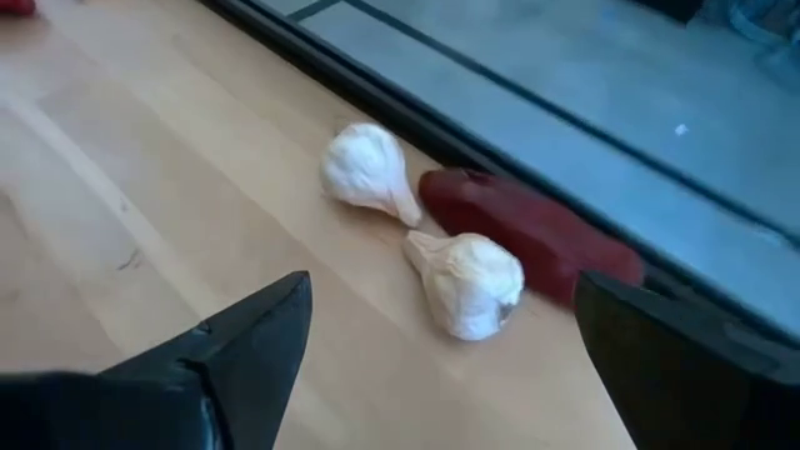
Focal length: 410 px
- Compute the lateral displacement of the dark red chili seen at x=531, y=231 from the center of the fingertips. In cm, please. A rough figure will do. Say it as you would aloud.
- Five centimetres right
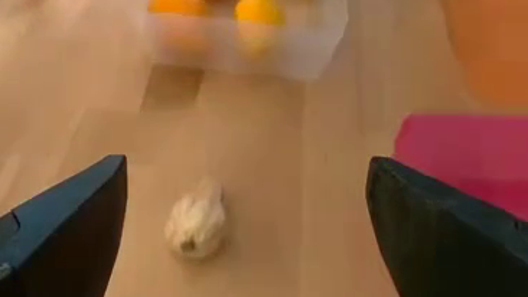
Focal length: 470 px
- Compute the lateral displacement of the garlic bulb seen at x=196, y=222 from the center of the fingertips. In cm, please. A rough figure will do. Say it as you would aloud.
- Two centimetres left
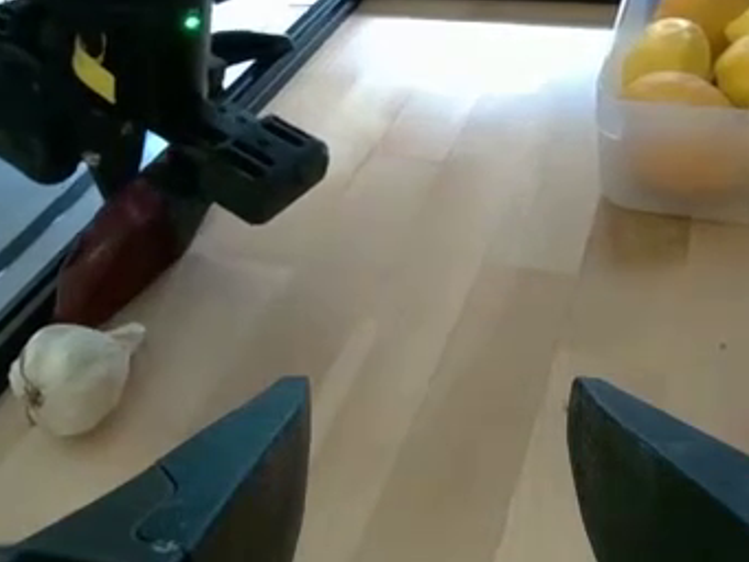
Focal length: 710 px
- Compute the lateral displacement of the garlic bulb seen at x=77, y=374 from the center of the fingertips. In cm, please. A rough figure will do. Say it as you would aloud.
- Fourteen centimetres left
